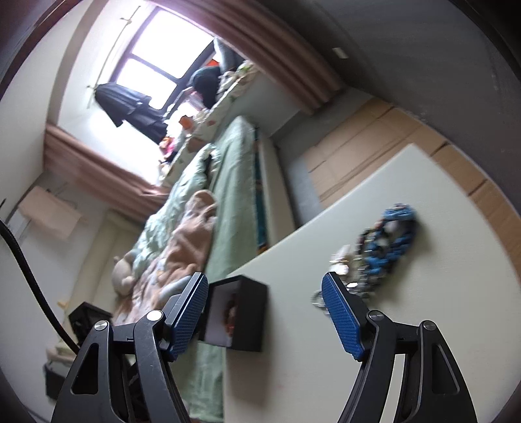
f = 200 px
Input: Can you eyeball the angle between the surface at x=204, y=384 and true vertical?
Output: 89°
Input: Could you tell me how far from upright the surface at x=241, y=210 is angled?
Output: 2°
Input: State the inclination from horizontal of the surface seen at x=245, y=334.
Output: 88°
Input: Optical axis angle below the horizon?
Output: 29°
